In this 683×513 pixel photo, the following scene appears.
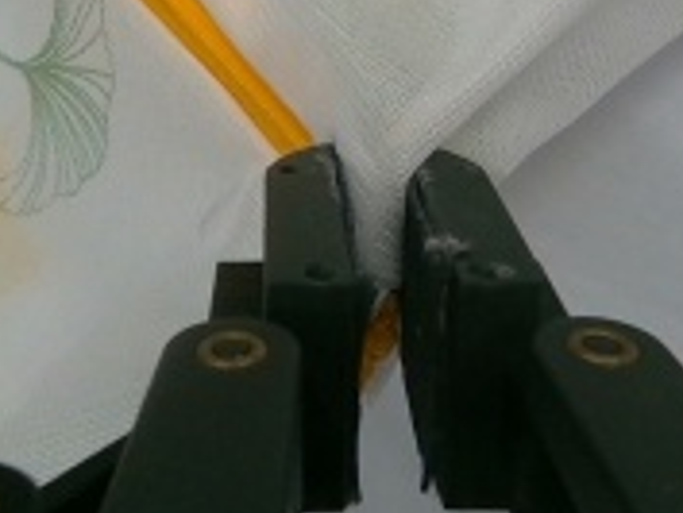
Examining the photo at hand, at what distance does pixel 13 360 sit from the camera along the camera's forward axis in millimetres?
168

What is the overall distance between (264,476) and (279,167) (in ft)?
0.179

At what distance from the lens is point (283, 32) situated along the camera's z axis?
14.2 centimetres

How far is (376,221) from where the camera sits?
11.0 cm

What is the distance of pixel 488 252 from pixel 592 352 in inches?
0.55

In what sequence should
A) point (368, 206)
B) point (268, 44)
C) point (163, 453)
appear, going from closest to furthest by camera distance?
point (163, 453) → point (368, 206) → point (268, 44)

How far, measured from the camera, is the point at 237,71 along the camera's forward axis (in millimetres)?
151

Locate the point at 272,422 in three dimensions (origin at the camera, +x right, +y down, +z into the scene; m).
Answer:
(-0.005, 0.012, 0.064)

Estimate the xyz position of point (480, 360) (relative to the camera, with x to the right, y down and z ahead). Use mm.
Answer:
(13, 9, 79)

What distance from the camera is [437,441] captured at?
8.2cm

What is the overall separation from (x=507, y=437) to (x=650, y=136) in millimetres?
89

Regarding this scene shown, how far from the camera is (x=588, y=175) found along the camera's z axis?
0.498 feet

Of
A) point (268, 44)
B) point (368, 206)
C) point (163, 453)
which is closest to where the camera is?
point (163, 453)

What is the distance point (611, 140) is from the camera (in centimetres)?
15.1

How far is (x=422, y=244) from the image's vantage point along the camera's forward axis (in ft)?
0.288

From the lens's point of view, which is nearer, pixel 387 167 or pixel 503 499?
pixel 503 499

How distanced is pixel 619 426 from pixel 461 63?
0.248 ft

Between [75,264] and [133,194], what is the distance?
0.018 m

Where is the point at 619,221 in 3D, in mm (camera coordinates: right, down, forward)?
(49, -6, 150)

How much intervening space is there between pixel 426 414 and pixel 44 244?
11.1 cm

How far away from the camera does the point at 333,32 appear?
13.7 centimetres

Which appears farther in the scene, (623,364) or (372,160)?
(372,160)
